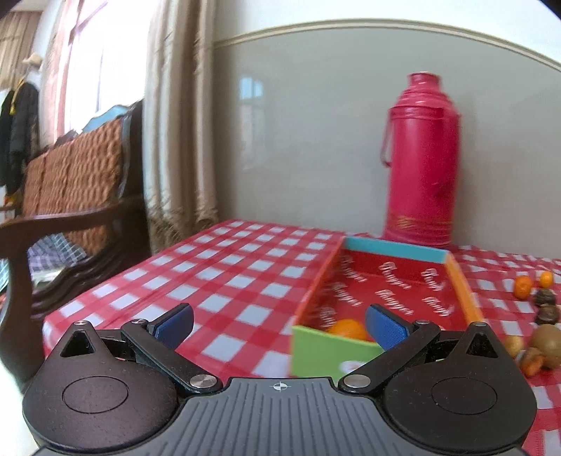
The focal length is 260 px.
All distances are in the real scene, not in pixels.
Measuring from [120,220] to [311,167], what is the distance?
1.830ft

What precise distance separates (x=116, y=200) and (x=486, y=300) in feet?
2.98

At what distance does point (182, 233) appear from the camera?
0.66 meters

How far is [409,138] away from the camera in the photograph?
39.6cm

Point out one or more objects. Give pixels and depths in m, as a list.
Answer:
- box (389, 291): 0.339 m
- wooden chair (81, 196): 0.759 m
- curtain (175, 116): 0.578 m

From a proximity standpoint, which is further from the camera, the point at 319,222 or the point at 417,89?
the point at 319,222

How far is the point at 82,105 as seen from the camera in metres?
1.07

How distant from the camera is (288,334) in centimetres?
26.3

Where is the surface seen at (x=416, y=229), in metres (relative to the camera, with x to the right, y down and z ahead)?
(0.247, -0.023, 0.431)

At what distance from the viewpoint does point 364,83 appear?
512 millimetres

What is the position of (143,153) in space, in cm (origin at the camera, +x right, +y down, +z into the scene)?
(-38.0, -24.8, 62.5)

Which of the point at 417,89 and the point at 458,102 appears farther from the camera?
the point at 458,102

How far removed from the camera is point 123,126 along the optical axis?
655 millimetres

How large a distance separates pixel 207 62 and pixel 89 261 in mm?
653

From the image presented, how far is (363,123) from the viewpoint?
1.785 feet

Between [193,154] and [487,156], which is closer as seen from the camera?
[487,156]

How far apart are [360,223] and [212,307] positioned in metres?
0.43

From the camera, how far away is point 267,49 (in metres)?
0.57
